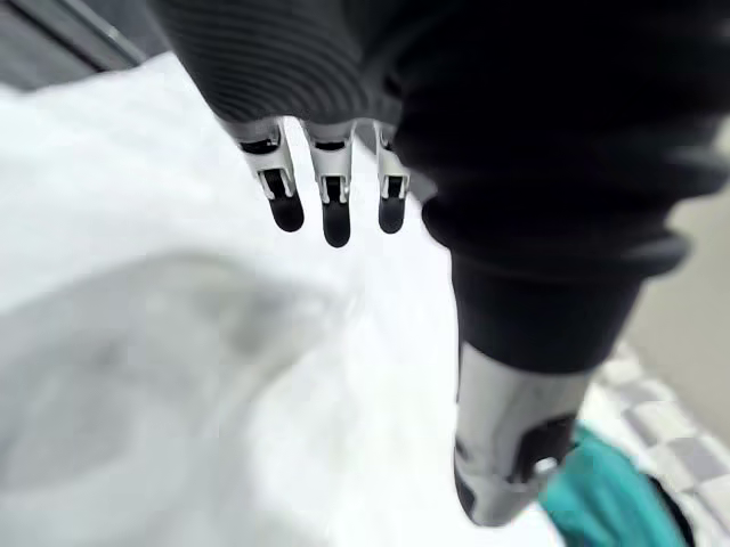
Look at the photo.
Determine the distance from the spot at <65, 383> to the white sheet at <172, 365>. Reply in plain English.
I'd say 1.5 in.
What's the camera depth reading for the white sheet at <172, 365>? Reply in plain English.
It's 6.2 in away.
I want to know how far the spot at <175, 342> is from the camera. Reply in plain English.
It's 6.4 in away.
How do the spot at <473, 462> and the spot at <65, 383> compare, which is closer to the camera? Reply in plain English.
I'd say the spot at <473, 462>.
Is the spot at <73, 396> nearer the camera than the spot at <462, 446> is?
Nope
